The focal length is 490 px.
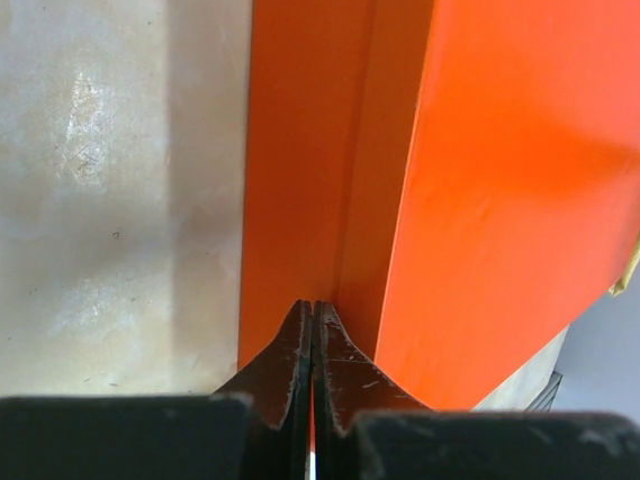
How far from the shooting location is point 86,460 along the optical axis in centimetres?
3.1

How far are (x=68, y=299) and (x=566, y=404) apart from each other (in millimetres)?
906

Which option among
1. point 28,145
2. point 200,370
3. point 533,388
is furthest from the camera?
point 533,388

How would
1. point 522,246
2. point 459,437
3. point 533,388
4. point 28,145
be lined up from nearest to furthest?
point 459,437 → point 28,145 → point 522,246 → point 533,388

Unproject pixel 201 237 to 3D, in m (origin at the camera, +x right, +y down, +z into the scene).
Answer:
(-0.039, -0.001, 0.161)

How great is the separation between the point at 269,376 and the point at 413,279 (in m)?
0.068

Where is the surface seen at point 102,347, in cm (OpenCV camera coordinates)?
(-6.7, 3.3, 14.7)

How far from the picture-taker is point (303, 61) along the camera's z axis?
0.450 feet

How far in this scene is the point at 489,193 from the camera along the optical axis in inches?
6.45

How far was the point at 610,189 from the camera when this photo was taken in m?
0.280

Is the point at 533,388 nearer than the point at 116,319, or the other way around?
the point at 116,319

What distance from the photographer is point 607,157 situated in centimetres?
25.4

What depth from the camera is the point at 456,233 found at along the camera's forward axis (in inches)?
6.08

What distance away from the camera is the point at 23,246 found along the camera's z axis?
0.120m

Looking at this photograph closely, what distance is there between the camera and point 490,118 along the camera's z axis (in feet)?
0.484

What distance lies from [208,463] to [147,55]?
0.402ft

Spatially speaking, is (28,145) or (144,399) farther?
(28,145)

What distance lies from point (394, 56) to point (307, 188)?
4.5 centimetres

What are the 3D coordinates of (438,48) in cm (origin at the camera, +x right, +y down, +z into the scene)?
(2.8, -4.5, 11.6)

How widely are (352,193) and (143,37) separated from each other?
0.068m

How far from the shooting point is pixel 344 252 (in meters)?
0.141

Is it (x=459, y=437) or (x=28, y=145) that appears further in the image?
(x=28, y=145)

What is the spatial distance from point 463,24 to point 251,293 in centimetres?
11.1
